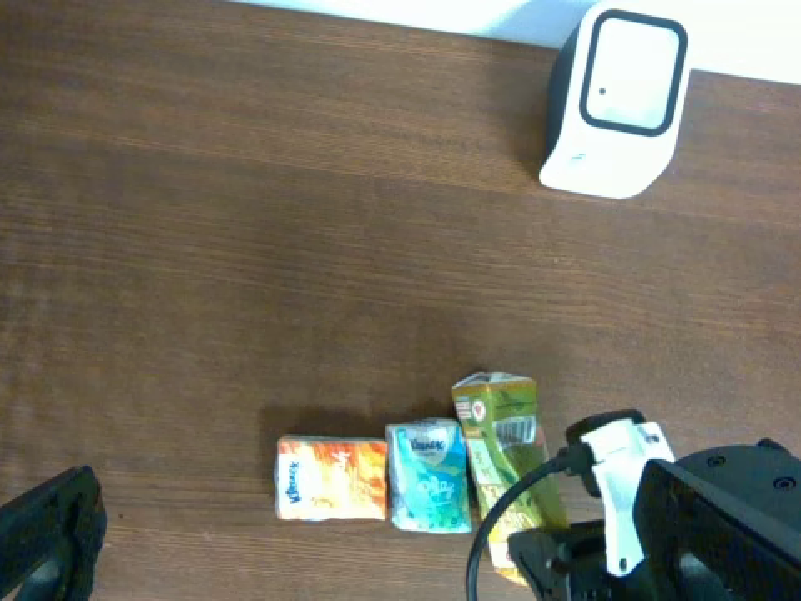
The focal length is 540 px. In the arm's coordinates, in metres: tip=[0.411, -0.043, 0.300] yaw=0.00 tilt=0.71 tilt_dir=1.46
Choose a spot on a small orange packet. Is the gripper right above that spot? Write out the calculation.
Small orange packet: pixel (329, 468)
Spot straight below the gripper: (332, 454)
Error right in the picture ≈ -0.001 m
Error up in the picture ≈ -0.009 m
Picture right, in the arm's axes = (cos(yaw), sin(yaw)) = (cos(0.00), sin(0.00)) = (1.000, 0.000)
Picture up, in the arm's axes = (-sin(yaw), cos(yaw)) = (0.000, 1.000)
Move = error right * picture right + error up * picture up = -0.001 * (1.000, 0.000) + (-0.009) * (0.000, 1.000) = (-0.001, -0.009) m
New position = tip + move = (0.411, -0.043) + (-0.001, -0.009) = (0.410, -0.052) m
Distance to move = sqrt((-0.001)^2 + (-0.009)^2) = 0.009 m
Lined up (within 0.02 m)? 0.009 < 0.02, so yes
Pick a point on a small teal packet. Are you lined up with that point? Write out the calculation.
Small teal packet: pixel (426, 458)
Spot straight below the gripper: (332, 454)
Error right in the picture ≈ 0.064 m
Error up in the picture ≈ -0.002 m
Picture right, in the arm's axes = (cos(yaw), sin(yaw)) = (cos(0.00), sin(0.00)) = (1.000, 0.000)
Picture up, in the arm's axes = (-sin(yaw), cos(yaw)) = (0.000, 1.000)
Move = error right * picture right + error up * picture up = 0.064 * (1.000, 0.000) + (-0.002) * (0.000, 1.000) = (0.064, -0.002) m
New position = tip + move = (0.411, -0.043) + (0.064, -0.002) = (0.475, -0.045) m
Distance to move = sqrt(0.064^2 + (-0.002)^2) = 0.064 m
Lined up (within 0.02 m)? 0.064 >= 0.02, so no
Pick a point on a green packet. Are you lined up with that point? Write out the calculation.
Green packet: pixel (496, 403)
Spot straight below the gripper: (332, 454)
Error right in the picture ≈ 0.108 m
Error up in the picture ≈ 0.035 m
Picture right, in the arm's axes = (cos(yaw), sin(yaw)) = (cos(0.00), sin(0.00)) = (1.000, 0.000)
Picture up, in the arm's axes = (-sin(yaw), cos(yaw)) = (0.000, 1.000)
Move = error right * picture right + error up * picture up = 0.108 * (1.000, 0.000) + 0.035 * (0.000, 1.000) = (0.108, 0.035) m
New position = tip + move = (0.411, -0.043) + (0.108, 0.035) = (0.519, -0.008) m
Distance to move = sqrt(0.108^2 + 0.035^2) = 0.114 m
Lined up (within 0.02 m)? 0.114 >= 0.02, so no
